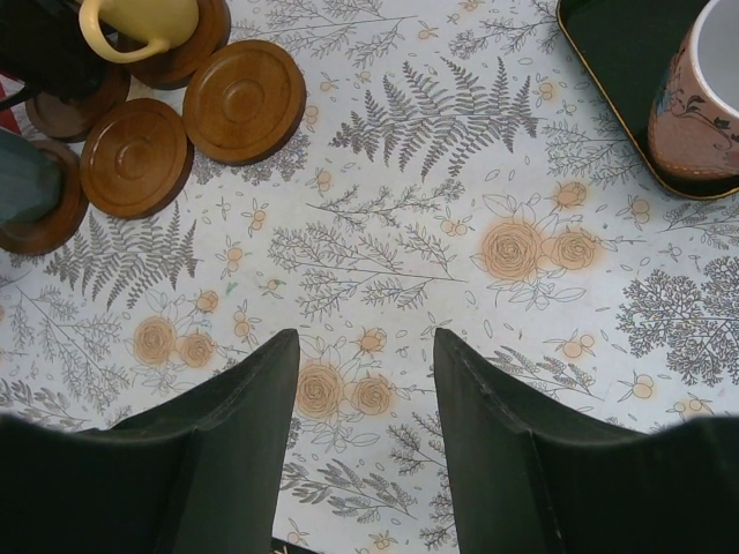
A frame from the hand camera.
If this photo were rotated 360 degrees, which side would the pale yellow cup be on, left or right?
left
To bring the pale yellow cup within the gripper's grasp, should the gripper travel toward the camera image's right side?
no
